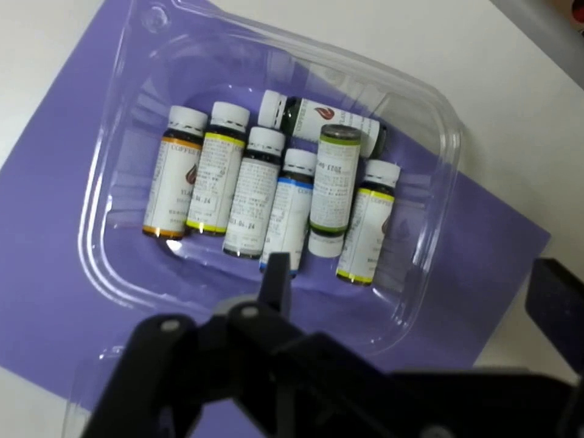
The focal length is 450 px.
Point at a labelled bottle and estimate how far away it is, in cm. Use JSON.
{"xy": [179, 146], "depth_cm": 26.0}
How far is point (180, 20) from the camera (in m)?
0.28
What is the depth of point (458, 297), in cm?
31.4
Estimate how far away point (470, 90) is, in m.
0.30
